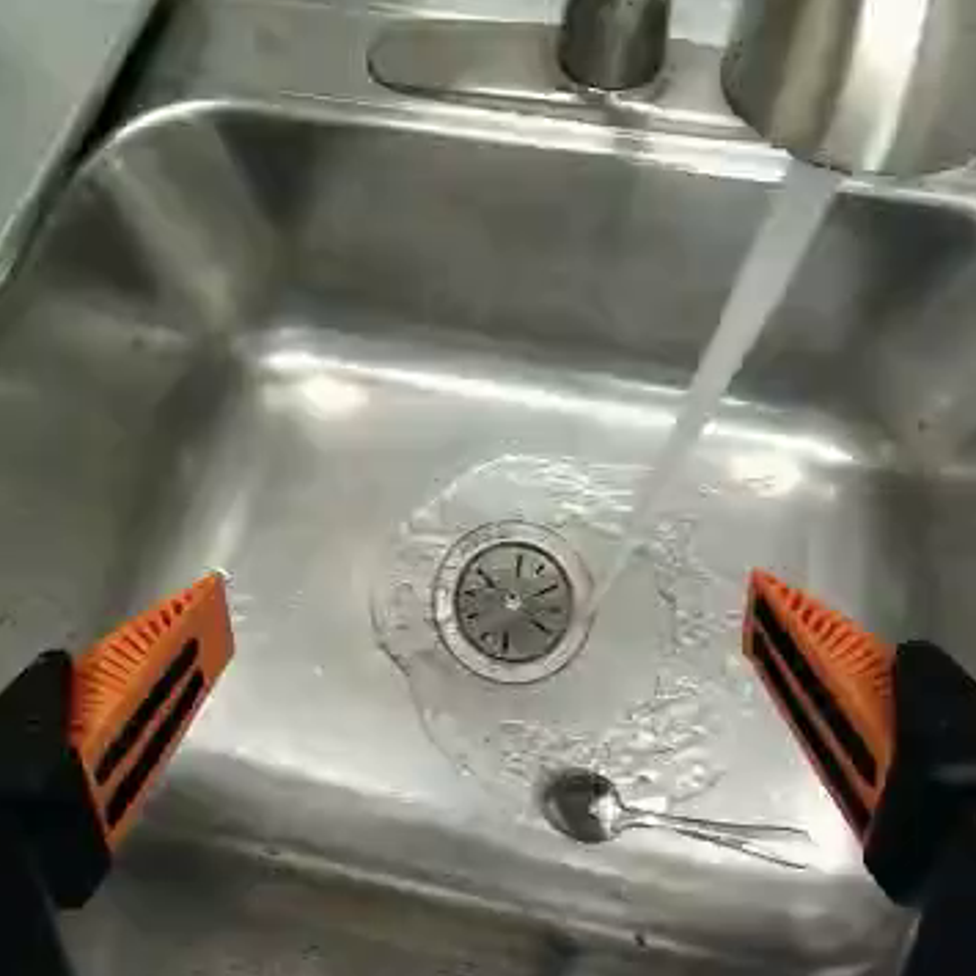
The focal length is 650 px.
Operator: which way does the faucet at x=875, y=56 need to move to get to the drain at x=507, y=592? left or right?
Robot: left
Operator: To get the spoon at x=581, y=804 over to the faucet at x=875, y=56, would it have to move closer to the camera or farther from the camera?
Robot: closer
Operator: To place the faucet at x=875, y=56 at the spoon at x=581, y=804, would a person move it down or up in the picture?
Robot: down
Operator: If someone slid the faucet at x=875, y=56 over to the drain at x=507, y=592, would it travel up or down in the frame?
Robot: down
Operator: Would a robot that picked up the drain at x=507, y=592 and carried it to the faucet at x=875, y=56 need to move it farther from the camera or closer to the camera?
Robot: closer
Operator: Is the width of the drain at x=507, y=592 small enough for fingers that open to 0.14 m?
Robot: yes
